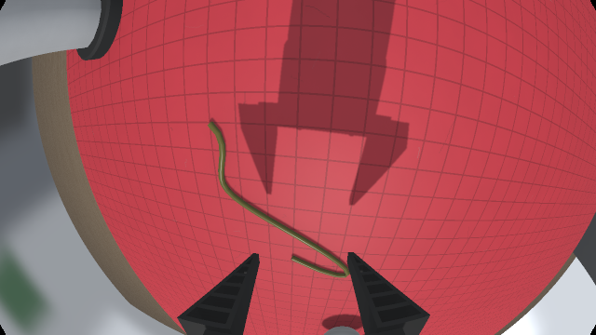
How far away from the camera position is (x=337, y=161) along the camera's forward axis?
0.486 ft

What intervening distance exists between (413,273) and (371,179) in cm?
13.6

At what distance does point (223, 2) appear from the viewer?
11.0 centimetres

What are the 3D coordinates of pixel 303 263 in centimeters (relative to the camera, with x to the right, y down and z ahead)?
(0.5, 9.5, 19.2)

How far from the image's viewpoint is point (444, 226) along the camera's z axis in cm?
15.6

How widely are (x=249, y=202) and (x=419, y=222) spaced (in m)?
0.151

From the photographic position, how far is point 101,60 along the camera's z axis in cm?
13.8

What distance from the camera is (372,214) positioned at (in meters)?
0.162

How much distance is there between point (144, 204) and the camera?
20.9 cm

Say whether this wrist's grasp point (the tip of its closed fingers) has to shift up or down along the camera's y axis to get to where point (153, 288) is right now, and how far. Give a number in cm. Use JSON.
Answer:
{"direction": "down", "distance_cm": 20.6}

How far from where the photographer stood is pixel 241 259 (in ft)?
0.699

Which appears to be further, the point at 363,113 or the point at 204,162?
the point at 204,162

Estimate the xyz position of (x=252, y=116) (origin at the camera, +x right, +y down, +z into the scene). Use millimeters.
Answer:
(-32, -36, 144)

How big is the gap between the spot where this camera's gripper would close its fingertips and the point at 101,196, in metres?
0.337

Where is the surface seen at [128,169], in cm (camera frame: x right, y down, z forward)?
(-20.1, 0.3, 19.1)

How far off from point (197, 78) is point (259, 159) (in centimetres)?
8.0

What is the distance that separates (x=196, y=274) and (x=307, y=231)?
0.651 feet

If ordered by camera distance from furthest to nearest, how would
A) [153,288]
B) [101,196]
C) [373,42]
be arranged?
[153,288], [101,196], [373,42]

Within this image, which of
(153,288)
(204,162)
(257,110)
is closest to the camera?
(257,110)

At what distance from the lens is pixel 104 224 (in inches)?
67.23

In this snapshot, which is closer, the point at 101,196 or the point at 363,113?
the point at 363,113

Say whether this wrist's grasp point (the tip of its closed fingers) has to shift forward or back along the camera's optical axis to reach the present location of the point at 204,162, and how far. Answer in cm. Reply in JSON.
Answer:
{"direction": "forward", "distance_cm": 3.1}

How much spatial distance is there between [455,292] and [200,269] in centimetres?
35.9

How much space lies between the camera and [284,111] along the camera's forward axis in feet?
0.456

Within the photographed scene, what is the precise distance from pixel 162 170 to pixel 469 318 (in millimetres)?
558

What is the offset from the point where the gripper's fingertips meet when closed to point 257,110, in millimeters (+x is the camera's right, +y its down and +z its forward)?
(-32, -104, 6)
